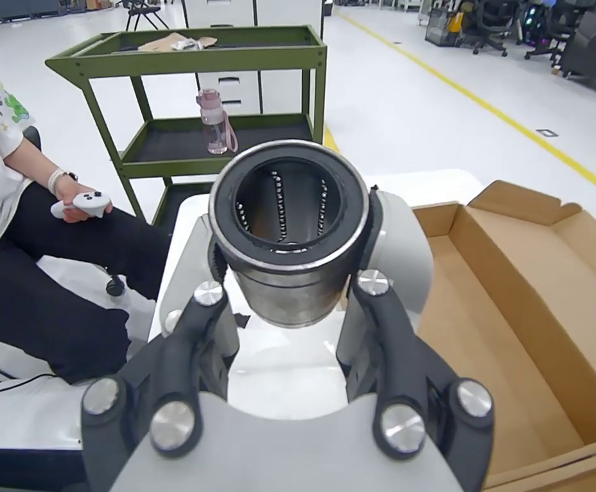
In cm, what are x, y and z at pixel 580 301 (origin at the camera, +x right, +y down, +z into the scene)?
(34.6, 7.0, 35.8)

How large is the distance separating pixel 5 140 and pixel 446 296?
0.881 metres

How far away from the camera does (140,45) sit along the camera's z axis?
0.875 meters

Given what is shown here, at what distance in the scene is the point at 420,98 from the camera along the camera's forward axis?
2234 millimetres

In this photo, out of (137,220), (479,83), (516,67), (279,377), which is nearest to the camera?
(279,377)

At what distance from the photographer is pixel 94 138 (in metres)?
1.828

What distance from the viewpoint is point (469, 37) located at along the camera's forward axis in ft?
10.530

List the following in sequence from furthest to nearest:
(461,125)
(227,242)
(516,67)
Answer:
(516,67), (461,125), (227,242)

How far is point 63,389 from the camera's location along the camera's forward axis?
606mm

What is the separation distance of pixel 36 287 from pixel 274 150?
2.307 ft

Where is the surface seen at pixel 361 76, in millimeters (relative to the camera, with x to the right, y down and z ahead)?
(561, -1534, 2603)

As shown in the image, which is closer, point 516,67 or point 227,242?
point 227,242

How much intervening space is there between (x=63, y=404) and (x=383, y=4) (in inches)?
254.92

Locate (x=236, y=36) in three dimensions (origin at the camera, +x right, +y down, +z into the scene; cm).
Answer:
(-21.5, -70.6, 95.4)

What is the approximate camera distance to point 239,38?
95.8 centimetres

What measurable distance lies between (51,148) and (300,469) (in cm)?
231.8

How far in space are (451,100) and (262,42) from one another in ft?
6.019

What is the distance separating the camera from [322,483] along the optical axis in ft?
0.179

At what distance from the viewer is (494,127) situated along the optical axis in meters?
1.859

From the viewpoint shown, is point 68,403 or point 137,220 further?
point 137,220

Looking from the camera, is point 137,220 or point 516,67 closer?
point 137,220

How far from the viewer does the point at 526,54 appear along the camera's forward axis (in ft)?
9.549

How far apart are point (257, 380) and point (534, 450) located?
291mm
